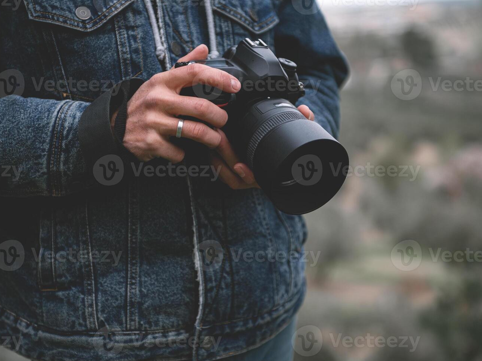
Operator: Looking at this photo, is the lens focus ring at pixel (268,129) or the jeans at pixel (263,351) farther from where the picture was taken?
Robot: the jeans
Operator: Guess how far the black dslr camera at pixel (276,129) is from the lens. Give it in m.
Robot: roughly 0.606 m
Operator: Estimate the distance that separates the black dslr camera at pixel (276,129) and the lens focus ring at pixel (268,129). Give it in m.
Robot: roughly 0.011 m
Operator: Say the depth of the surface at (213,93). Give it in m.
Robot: roughly 0.624 m
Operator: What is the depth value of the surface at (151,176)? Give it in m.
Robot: roughly 0.647 m
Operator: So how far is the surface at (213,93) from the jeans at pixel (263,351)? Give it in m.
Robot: roughly 0.330 m
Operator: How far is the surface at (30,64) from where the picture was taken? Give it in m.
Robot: roughly 0.631 m
